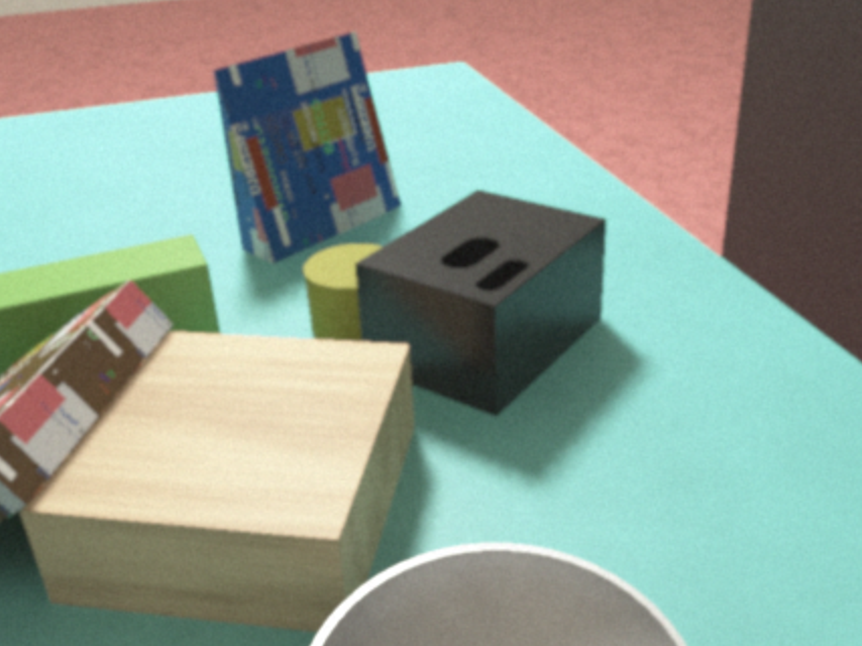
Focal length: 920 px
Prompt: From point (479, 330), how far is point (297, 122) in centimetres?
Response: 20.4 cm

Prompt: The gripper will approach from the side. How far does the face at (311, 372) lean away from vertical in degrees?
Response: 90 deg

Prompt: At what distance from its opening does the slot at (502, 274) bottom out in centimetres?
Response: 0.8 cm

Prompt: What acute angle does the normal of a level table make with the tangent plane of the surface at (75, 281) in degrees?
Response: 89 deg

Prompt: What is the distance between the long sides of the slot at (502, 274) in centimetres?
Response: 1.1 cm

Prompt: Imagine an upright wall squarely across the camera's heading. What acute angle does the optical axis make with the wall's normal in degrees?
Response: 31 deg

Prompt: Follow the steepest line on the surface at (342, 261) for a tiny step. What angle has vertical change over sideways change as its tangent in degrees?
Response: 0 deg

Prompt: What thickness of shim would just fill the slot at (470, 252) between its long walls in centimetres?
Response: 1.6 cm

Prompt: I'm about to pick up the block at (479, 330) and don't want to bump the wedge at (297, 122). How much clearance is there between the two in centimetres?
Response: 10.0 cm

